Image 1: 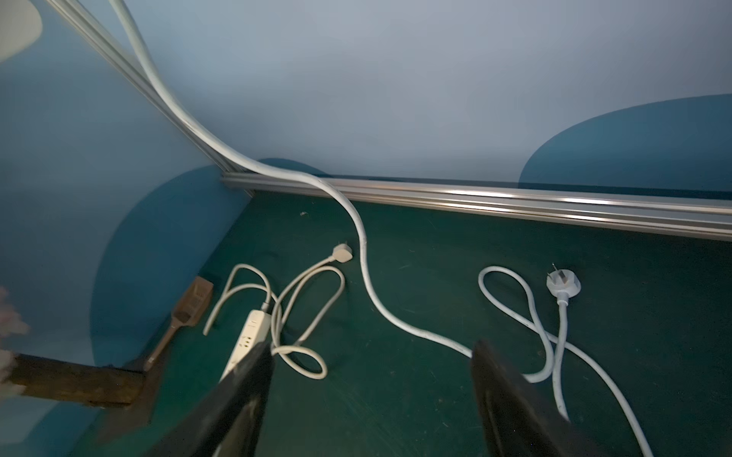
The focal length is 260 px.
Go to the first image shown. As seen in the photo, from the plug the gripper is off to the left.
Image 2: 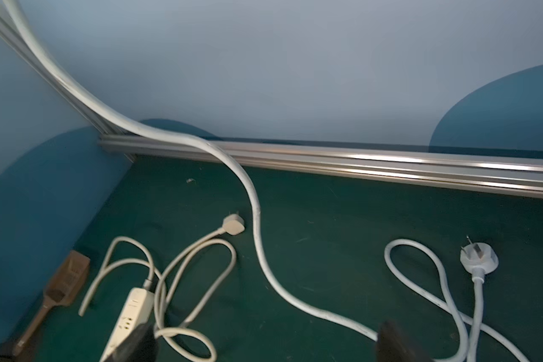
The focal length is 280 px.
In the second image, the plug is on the right.
